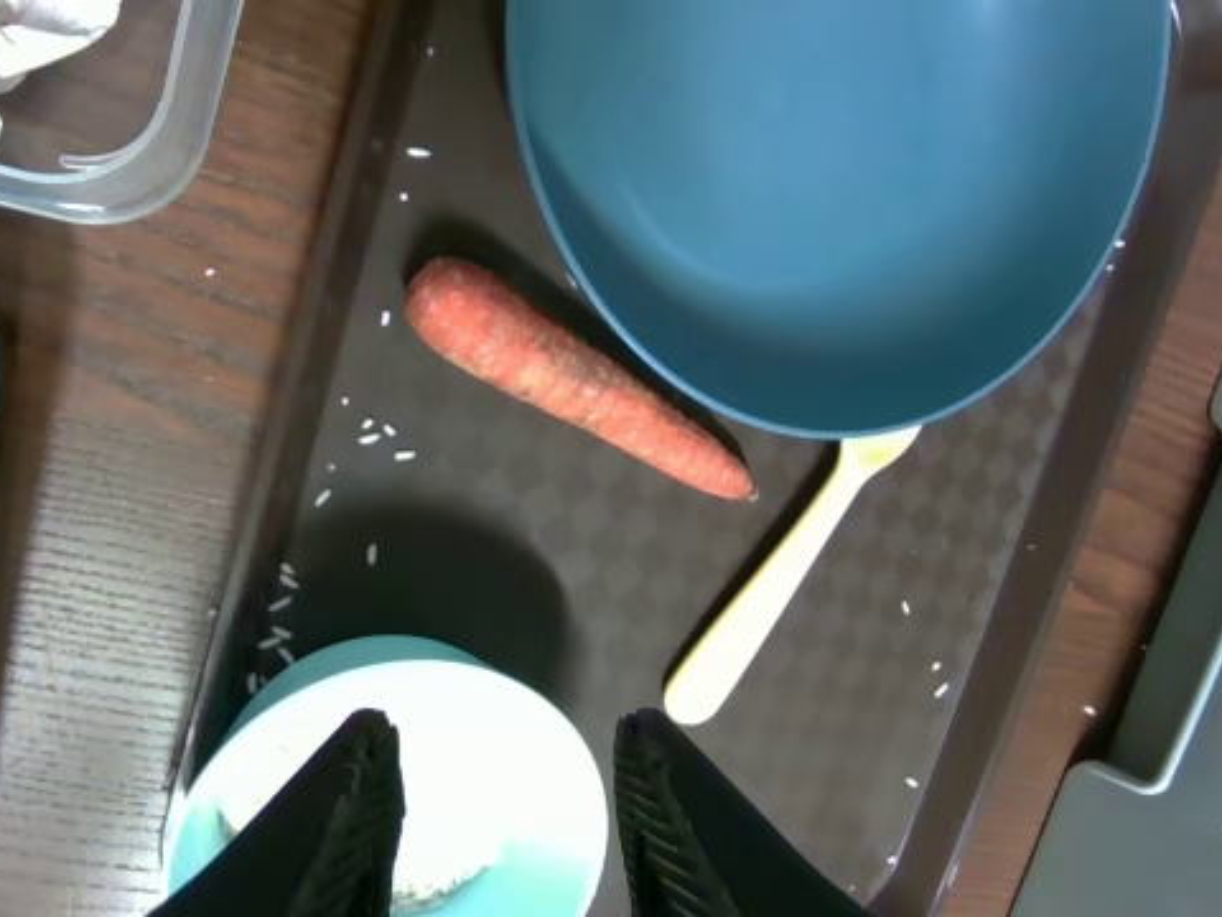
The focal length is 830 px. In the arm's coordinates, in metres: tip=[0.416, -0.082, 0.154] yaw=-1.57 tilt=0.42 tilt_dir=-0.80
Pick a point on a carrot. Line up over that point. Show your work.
Carrot: at (474, 319)
Going straight down, the gripper lands at: (334, 486)
Offset right in the picture ~ 0.036 m
Offset up in the picture ~ 0.049 m
Picture right, in the arm's axes = (cos(yaw), sin(yaw)) = (cos(-1.57), sin(-1.57)) = (0.001, -1.000)
Picture up, in the arm's axes = (-sin(yaw), cos(yaw)) = (1.000, 0.001)
Move = offset right * picture right + offset up * picture up = 0.036 * (0.001, -1.000) + 0.049 * (1.000, 0.001) = (0.049, -0.036) m
Goal = tip + move = (0.416, -0.082) + (0.049, -0.036) = (0.465, -0.118) m
Length of the move = sqrt(0.049**2 + (-0.036)**2) = 0.061 m
Lined up before the move (within 0.02 m)? 0.061 >= 0.02, so no
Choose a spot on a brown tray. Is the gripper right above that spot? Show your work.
Brown tray: at (558, 564)
Going straight down, the gripper lands at: (334, 486)
Offset right in the picture ~ 0.072 m
Offset up in the picture ~ -0.029 m
Picture right, in the arm's axes = (cos(yaw), sin(yaw)) = (cos(-1.57), sin(-1.57)) = (0.001, -1.000)
Picture up, in the arm's axes = (-sin(yaw), cos(yaw)) = (1.000, 0.001)
Move = offset right * picture right + offset up * picture up = 0.072 * (0.001, -1.000) + (-0.029) * (1.000, 0.001) = (-0.029, -0.072) m
Goal = tip + move = (0.416, -0.082) + (-0.029, -0.072) = (0.387, -0.154) m
Length of the move = sqrt((-0.029)**2 + (-0.072)**2) = 0.078 m
Lined up (within 0.02 m)? 0.078 >= 0.02, so no
